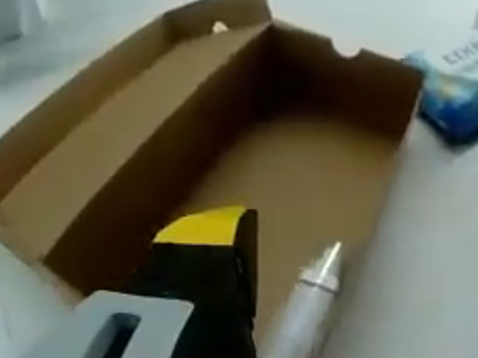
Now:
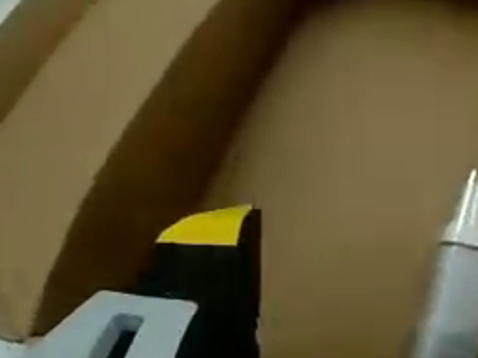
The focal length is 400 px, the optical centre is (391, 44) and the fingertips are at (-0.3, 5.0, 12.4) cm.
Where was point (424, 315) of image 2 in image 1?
[283, 327]
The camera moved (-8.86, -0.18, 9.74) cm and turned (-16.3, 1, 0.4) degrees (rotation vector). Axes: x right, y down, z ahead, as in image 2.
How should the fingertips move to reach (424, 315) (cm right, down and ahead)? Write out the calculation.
Match in image 1: (283, 327)
Lens distortion: too large to triangulate
Estimated depth ~ 14.0 cm
Right of the camera ~ 1.4 cm
Down from the camera ~ 11.4 cm
Offset = (right, down, depth) - fingertips = (1.4, 11.4, 14.0) - (-0.3, 5.0, 12.4) = (1.7, 6.4, 1.6) cm
Between the fingers? no
